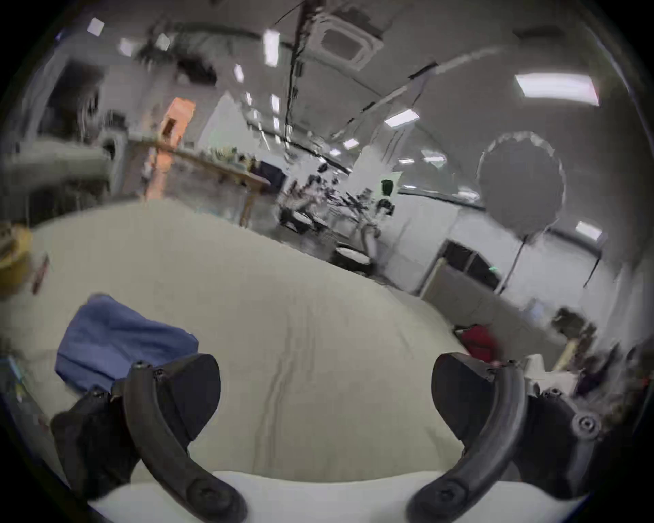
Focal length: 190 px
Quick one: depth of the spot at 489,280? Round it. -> 3.8 m from the camera.
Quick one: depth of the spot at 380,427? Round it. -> 0.3 m from the camera.
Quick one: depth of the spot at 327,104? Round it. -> 6.4 m from the camera.
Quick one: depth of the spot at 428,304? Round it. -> 1.3 m from the camera.
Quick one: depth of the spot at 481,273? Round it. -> 3.7 m from the camera.
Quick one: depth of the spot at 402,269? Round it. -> 3.3 m from the camera.
